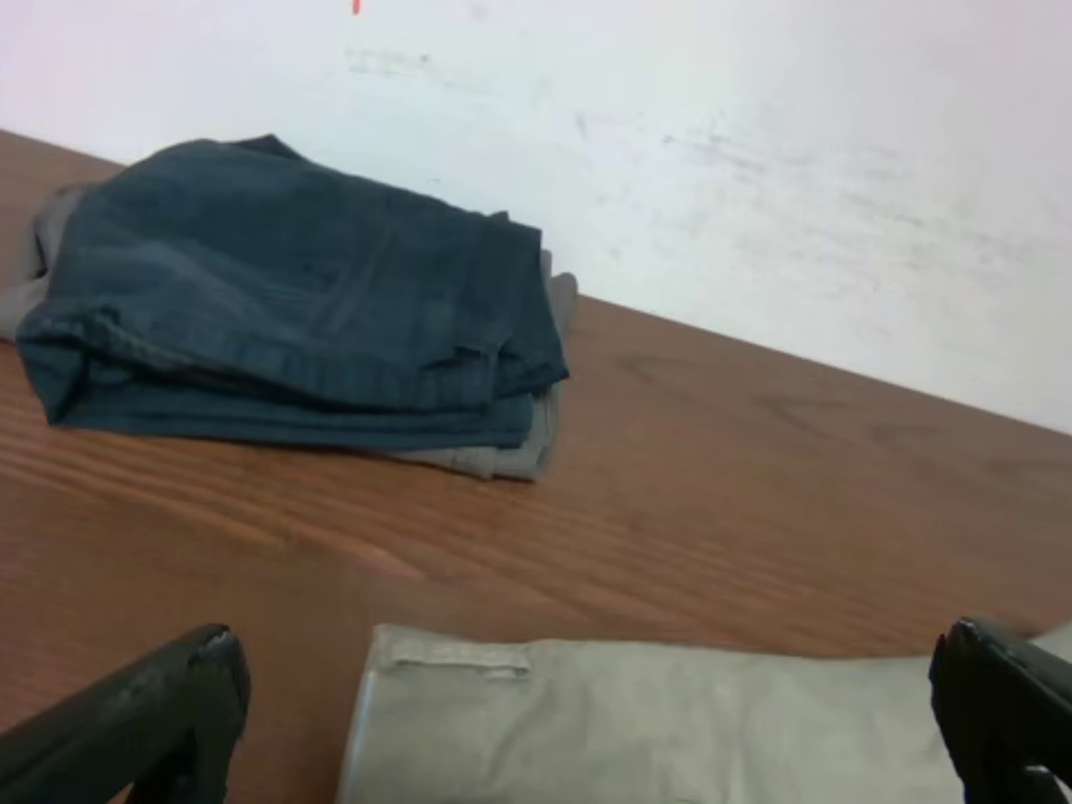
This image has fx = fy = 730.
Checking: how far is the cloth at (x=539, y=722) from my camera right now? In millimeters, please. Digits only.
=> 266
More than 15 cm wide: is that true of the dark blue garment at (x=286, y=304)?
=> yes
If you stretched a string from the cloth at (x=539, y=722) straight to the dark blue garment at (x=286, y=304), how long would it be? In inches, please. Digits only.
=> 9.8
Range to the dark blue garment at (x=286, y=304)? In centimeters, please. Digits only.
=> 38.2
